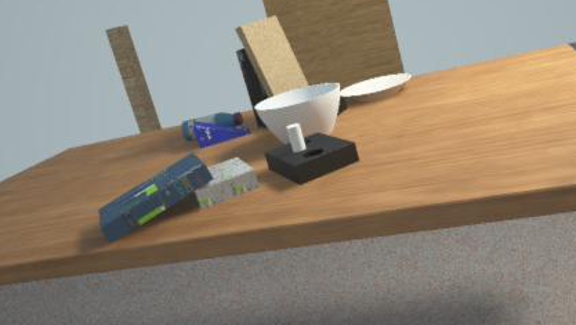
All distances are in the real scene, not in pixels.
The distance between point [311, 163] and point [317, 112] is 198 mm.
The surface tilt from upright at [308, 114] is 20°.
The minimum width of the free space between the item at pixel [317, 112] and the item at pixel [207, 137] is 132 mm.
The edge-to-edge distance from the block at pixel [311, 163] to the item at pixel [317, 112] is 49 mm.
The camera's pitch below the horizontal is 16°.
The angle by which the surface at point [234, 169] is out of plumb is 89°.
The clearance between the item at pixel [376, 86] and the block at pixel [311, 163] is 269 mm.
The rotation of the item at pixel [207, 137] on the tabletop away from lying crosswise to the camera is 8°.
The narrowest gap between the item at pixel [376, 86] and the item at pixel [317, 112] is 110 mm.
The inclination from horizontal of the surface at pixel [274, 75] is 79°.
